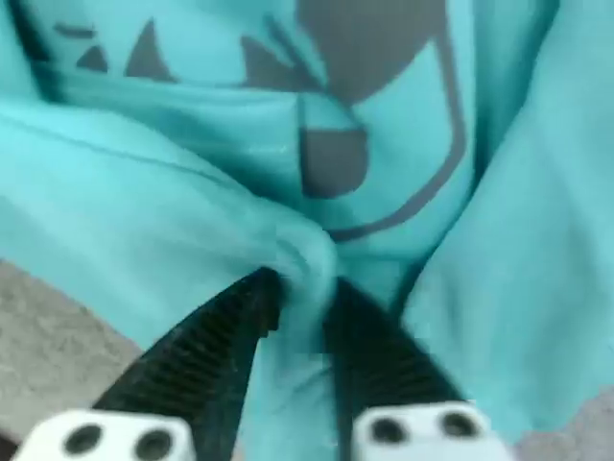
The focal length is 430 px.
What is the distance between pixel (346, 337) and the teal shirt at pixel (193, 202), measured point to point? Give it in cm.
5.2
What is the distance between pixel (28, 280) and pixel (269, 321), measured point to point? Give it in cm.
8.6
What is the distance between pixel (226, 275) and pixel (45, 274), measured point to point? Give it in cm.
6.1
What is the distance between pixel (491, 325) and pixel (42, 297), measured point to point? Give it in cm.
14.7
